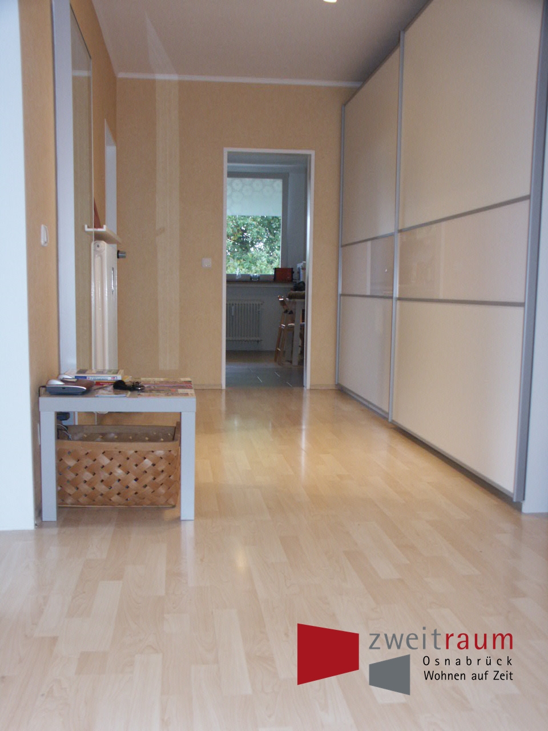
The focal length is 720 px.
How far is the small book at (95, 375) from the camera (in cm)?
294.3
